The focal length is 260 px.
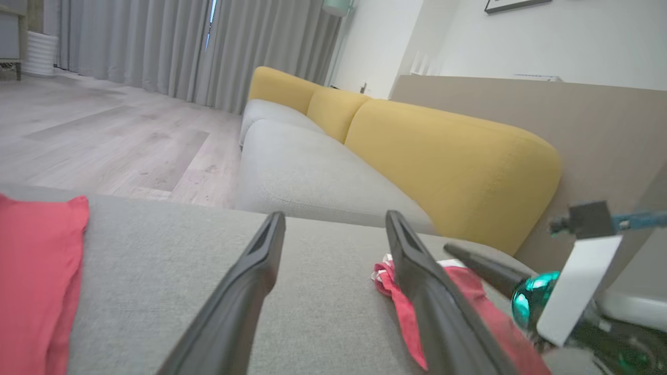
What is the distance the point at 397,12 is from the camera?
195.3cm

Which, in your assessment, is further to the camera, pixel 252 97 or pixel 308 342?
pixel 252 97

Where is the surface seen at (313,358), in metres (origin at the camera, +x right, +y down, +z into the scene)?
(-0.017, 0.127, 0.202)

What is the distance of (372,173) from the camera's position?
40.45 inches

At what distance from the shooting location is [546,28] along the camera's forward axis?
117.9 cm

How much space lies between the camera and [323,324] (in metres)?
0.23

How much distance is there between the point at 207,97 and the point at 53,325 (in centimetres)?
358.7

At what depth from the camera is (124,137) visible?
1.46 meters

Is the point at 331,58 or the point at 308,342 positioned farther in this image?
the point at 331,58

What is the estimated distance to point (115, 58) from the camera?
8.856 ft

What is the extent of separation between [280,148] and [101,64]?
3.25 metres

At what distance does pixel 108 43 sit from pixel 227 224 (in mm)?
3687

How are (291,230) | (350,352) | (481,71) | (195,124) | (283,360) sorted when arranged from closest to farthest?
(283,360), (350,352), (291,230), (481,71), (195,124)

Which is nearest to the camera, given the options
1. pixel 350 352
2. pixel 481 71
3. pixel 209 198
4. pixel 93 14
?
pixel 350 352

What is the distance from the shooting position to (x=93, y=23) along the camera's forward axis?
2.51 meters

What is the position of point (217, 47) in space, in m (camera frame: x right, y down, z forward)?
(-1.388, -1.820, 2.961)

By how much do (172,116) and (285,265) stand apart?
248.8 cm

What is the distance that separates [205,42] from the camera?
2.91m

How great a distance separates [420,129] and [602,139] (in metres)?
0.56

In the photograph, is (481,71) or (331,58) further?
(331,58)

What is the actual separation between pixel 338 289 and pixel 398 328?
0.238ft

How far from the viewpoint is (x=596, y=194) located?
71.0 cm

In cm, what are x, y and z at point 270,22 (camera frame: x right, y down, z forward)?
(-77.6, -215.5, 301.7)
